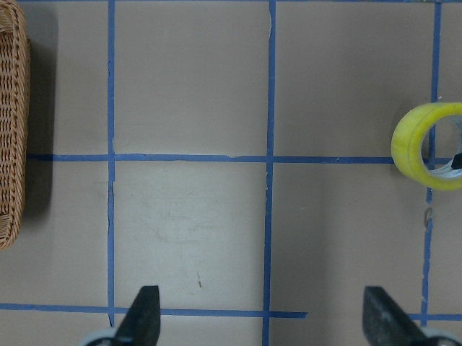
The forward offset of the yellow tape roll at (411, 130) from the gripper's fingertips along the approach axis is 12 inches.
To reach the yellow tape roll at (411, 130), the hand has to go right.
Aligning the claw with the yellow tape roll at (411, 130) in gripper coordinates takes 9 inches to the right and 3 inches up.
